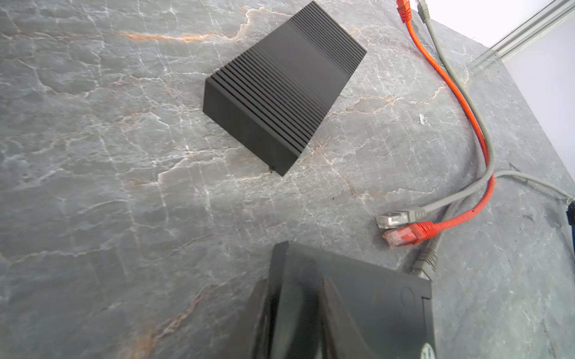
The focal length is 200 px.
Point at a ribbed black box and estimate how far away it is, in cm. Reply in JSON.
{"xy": [270, 95], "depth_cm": 12.6}
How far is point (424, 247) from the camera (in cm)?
17.0
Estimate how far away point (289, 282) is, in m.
0.086
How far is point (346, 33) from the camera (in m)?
0.183
